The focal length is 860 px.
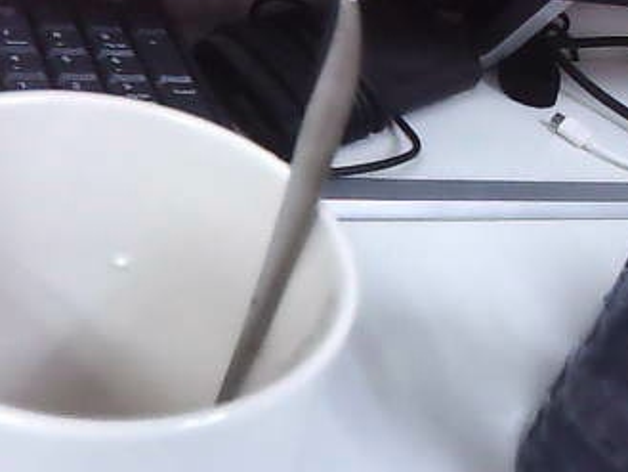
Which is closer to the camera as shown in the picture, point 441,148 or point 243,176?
point 243,176

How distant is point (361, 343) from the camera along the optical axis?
31.7 centimetres

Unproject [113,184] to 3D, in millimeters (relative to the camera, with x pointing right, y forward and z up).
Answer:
(-41, 181, 10)

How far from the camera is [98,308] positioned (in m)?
0.199

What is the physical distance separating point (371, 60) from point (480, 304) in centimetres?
13.9

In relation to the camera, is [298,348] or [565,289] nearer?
[298,348]

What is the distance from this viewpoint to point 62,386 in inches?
8.16

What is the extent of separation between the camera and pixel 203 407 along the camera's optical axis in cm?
20.5

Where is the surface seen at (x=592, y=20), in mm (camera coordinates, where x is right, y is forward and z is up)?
(172, 541, 132)

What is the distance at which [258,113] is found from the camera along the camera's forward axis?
0.384 metres

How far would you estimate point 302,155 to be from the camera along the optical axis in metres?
0.156

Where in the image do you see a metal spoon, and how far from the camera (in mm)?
(296,205), 163 mm

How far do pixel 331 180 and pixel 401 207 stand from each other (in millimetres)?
33

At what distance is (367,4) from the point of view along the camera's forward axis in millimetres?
455

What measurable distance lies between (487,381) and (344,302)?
7.34 inches

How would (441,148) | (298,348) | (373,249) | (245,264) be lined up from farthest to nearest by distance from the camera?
(441,148) > (373,249) > (245,264) > (298,348)

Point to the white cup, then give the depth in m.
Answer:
(67, 436), 0.114 m

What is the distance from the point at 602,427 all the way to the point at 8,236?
0.524 ft

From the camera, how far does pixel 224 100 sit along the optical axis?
0.392 meters
